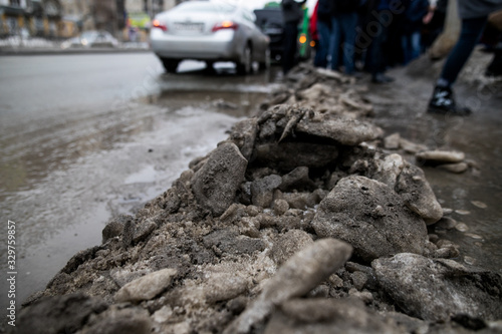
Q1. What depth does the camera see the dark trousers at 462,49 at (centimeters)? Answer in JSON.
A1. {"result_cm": 296}

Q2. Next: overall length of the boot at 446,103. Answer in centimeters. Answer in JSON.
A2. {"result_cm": 31}

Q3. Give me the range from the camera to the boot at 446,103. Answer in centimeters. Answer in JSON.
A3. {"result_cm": 316}

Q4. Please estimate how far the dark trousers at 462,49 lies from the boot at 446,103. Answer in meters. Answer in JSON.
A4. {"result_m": 0.42}

